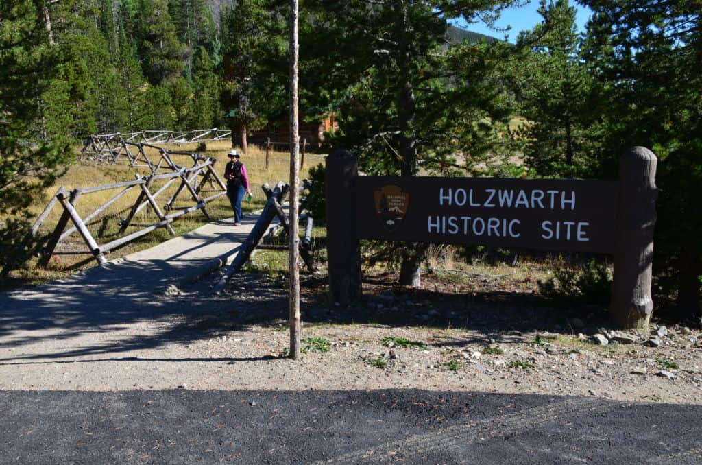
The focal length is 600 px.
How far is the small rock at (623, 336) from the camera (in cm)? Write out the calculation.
Endpoints: (609, 333), (637, 341)
Real size ≈ 32.7 cm
Size in the image = √((637 - 609)² + (341 - 333)²) = 29 px
Depth = focal length × real size / size in the image = 600 × 32.7 / 29 = 676.6 cm
